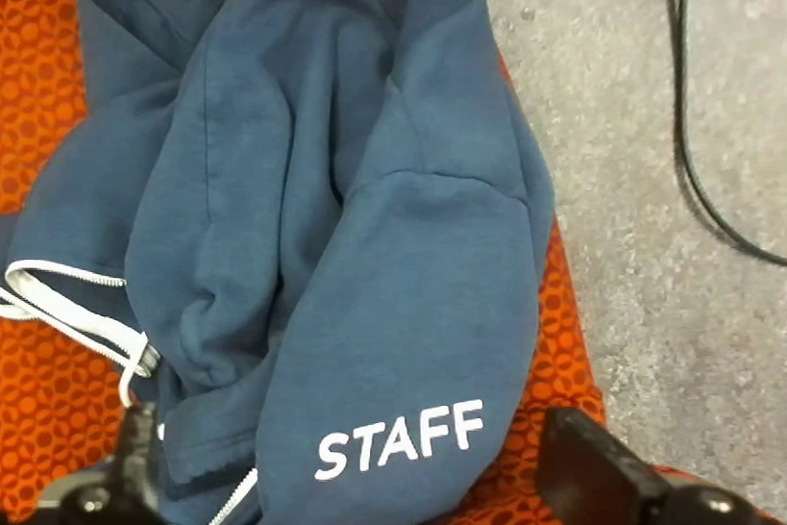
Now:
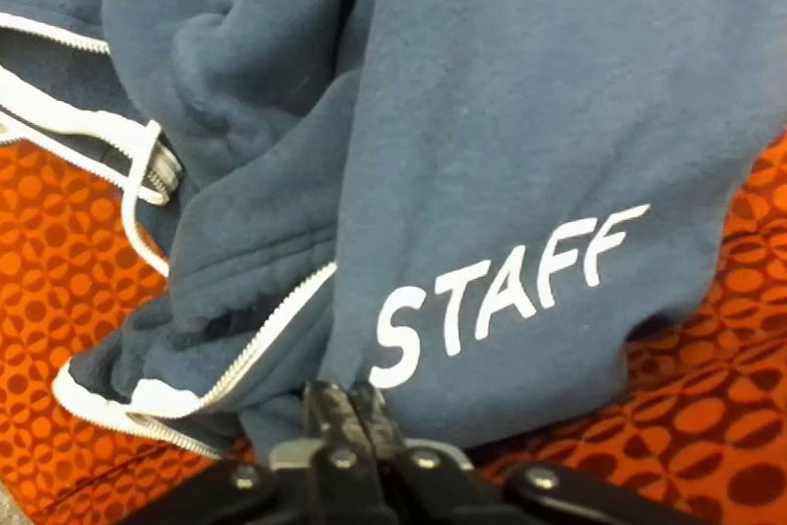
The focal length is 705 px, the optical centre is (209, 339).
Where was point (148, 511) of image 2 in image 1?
on the gripper
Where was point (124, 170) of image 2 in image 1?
[124, 354]
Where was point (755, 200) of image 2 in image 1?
[521, 393]
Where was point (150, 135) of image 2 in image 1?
[143, 339]
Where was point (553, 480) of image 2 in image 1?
on the gripper
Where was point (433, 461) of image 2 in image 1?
on the gripper
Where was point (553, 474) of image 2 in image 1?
on the gripper
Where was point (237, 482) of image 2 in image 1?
on the gripper
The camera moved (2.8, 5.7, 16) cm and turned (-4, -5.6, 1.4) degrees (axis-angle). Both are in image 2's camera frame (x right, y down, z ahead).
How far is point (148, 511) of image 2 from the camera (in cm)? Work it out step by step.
Same point in image 1: it moves with the camera, so can't triangulate
Depth by eye ≈ 11.1 cm
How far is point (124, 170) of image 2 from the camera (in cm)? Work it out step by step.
Same point in image 1: (124, 354)
Lens distortion: small
With the camera's turn undone = (124, 354) rotated by (4, 5.6, -1.4) degrees = (193, 306)
Parallax in y = 306 - 170 = 136 px
Pixels from centre = 306 - 339 = -33 px
Depth = (focal length × move down - pixels from centre × move ahead) / parallax = (705 × 5.7 - (-33) × 16) / 136 = (4018.5 - (-528)) / 136 = 4546.5 / 136 = 33.4 cm
